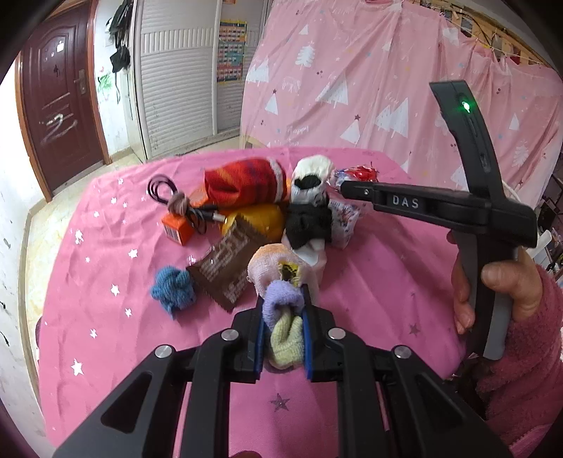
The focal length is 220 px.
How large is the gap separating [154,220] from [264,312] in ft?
0.611

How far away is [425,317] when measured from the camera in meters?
0.163

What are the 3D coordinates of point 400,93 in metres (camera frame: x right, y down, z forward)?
(0.614, -0.768, 0.817)

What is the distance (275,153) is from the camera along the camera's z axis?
337mm

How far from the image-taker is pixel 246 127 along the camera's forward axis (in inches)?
59.68

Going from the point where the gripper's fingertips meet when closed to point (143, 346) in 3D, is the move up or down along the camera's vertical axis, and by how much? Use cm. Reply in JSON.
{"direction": "down", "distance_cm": 4.6}

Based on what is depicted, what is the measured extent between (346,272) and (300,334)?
0.390ft

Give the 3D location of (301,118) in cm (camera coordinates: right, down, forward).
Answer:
(11.7, -76.9, 121.6)

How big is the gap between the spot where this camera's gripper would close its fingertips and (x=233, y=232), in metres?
0.065

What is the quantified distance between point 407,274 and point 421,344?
76mm

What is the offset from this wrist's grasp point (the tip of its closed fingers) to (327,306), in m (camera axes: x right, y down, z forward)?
(0.036, 0.019, 0.036)

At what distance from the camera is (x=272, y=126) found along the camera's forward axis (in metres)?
1.370

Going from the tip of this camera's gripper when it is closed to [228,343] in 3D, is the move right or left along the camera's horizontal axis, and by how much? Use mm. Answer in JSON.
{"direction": "left", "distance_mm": 20}

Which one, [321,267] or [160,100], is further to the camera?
[160,100]

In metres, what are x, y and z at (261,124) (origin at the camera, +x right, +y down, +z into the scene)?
(-0.162, -0.844, 1.418)

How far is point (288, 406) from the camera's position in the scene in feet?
0.365

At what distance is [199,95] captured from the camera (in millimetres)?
1535

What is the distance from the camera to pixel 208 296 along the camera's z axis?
0.161 m

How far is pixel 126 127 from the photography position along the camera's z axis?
1.585 m

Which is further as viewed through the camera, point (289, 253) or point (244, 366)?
point (289, 253)

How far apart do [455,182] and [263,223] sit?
48.99 inches

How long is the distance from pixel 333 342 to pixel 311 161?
0.235m

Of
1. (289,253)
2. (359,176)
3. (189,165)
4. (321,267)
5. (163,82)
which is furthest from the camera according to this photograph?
(163,82)

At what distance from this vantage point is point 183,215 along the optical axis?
0.182 m

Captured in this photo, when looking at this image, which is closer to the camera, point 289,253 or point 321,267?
point 289,253

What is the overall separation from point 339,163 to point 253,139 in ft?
4.586

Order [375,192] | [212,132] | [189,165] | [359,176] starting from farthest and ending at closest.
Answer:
1. [212,132]
2. [189,165]
3. [359,176]
4. [375,192]
